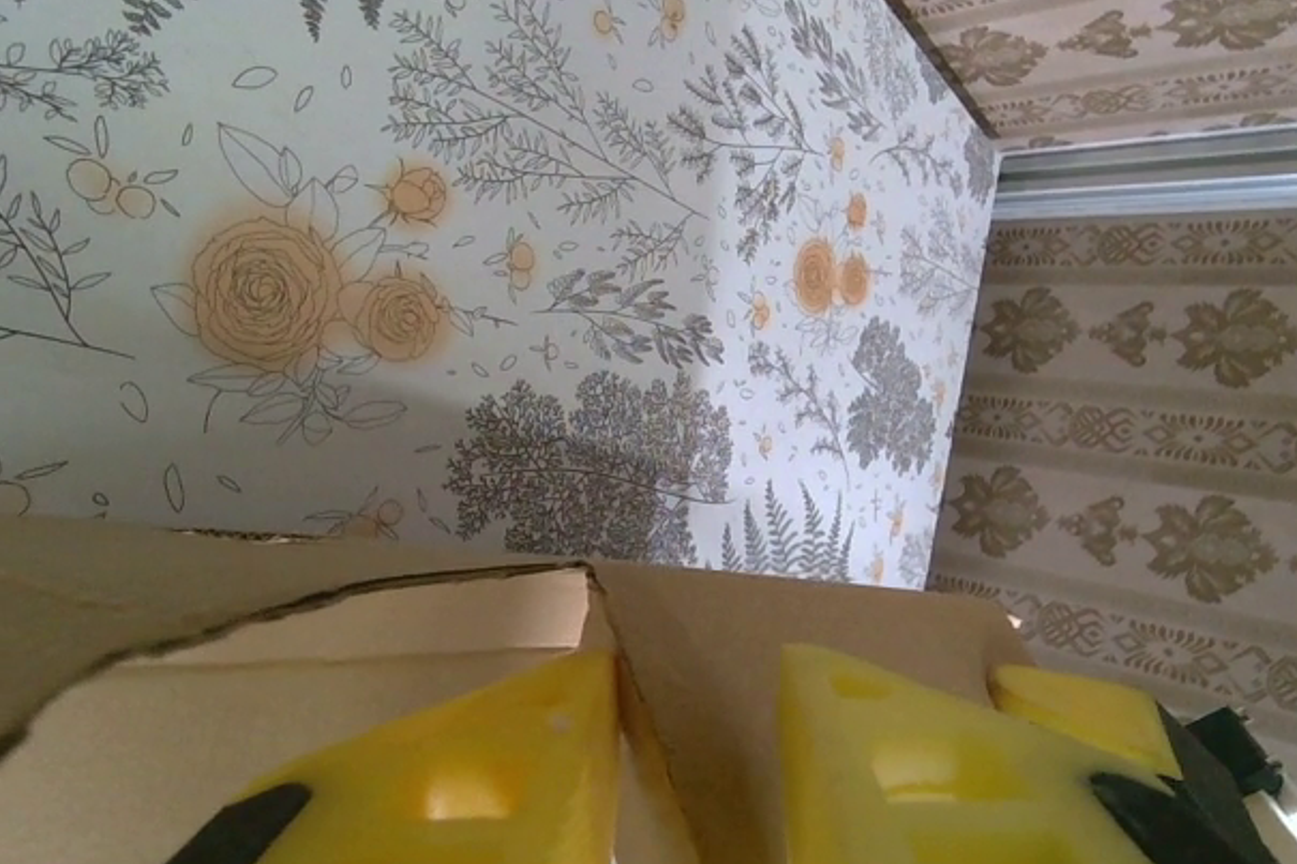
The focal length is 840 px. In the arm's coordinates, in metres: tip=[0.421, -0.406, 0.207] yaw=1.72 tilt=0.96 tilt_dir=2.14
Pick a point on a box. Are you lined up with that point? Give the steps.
Box: at (170, 665)
Going straight down, the gripper lands at: (118, 482)
Offset right in the picture ≈ 0.003 m
Offset up in the picture ≈ -0.045 m
Picture right, in the arm's axes = (cos(yaw), sin(yaw)) = (cos(1.72), sin(1.72)) = (-0.149, 0.989)
Picture up, in the arm's axes = (-sin(yaw), cos(yaw)) = (-0.989, -0.149)
Move = offset right · picture right + offset up · picture up = 0.003 · (-0.149, 0.989) + (-0.045) · (-0.989, -0.149) = (0.044, 0.010) m
Goal = tip + move = (0.421, -0.406) + (0.044, 0.010) = (0.465, -0.396) m
Length of the move = √(0.044² + 0.010²) = 0.045 m
Lined up (within 0.02 m)? 0.045 ≥ 0.02, so no
